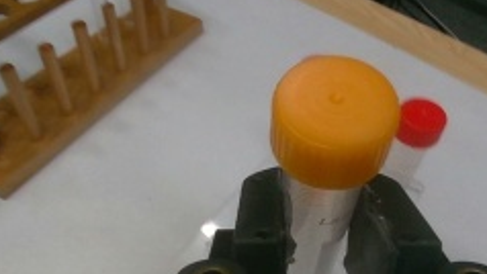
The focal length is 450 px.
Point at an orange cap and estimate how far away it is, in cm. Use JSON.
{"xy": [336, 109], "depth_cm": 6.3}
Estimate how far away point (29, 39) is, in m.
0.406
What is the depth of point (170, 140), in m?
0.341
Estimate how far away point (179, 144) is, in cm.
33.9
